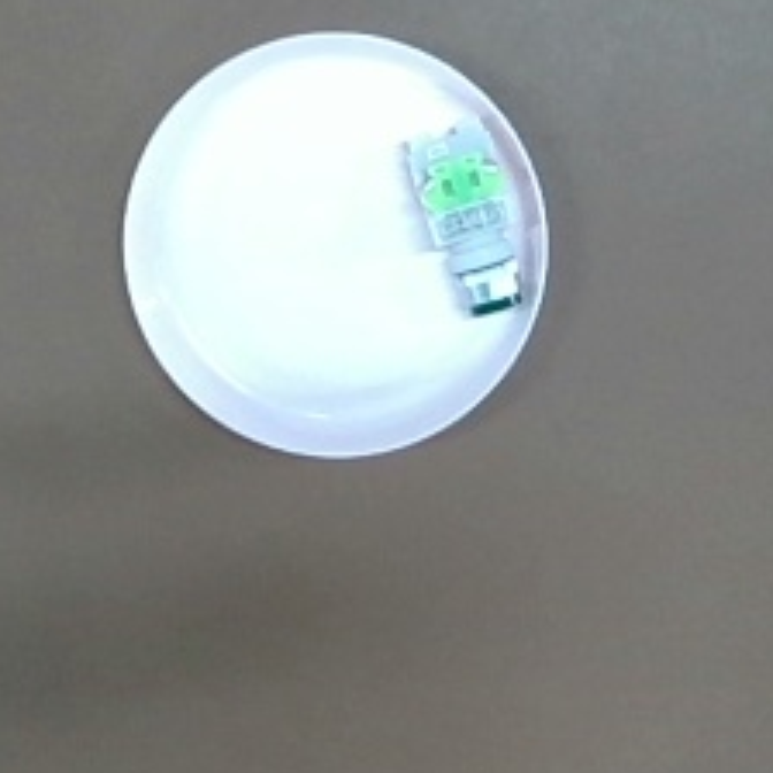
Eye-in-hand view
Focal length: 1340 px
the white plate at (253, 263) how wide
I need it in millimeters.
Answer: Looks like 185 millimeters.
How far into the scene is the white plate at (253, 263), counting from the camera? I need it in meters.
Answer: 0.596 meters.
